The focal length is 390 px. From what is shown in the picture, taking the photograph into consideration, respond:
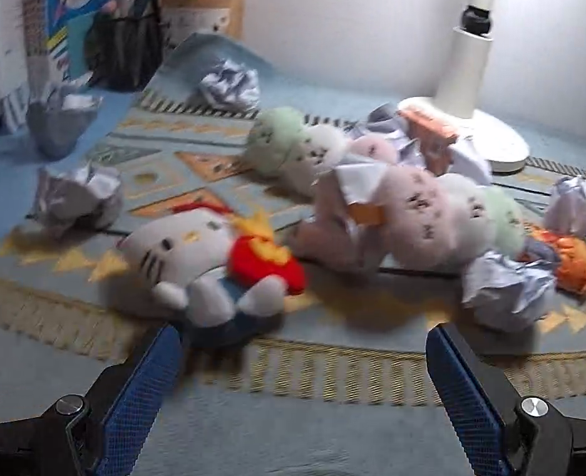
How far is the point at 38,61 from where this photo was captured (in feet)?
1.035

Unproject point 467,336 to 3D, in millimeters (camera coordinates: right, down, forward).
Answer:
(93, 53, 185)

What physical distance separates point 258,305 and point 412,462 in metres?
0.092

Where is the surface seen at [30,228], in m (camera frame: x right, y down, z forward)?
(-0.174, -0.005, 0.213)

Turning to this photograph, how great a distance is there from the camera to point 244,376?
160mm

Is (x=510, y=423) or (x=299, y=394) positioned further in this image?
(x=299, y=394)

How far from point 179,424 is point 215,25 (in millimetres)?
368

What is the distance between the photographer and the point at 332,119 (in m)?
0.379

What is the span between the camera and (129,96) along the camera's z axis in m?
0.393

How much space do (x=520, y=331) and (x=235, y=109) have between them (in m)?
0.319

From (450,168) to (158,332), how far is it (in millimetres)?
216

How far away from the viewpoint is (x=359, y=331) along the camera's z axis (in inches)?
7.27

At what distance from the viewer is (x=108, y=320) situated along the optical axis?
0.173 metres

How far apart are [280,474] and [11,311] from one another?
158 millimetres

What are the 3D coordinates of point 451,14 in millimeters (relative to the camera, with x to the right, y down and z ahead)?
(192, -269, 381)

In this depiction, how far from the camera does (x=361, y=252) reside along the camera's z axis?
18.8 cm

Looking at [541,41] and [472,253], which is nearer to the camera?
[472,253]

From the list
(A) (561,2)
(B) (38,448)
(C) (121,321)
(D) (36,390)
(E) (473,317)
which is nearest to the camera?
(B) (38,448)

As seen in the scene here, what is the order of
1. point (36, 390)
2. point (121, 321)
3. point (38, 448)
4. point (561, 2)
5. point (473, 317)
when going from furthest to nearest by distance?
point (561, 2) → point (473, 317) → point (121, 321) → point (36, 390) → point (38, 448)

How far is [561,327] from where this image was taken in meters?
0.191

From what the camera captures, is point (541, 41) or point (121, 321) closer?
point (121, 321)

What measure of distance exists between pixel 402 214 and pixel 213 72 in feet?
0.925

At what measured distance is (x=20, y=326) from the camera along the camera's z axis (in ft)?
0.520
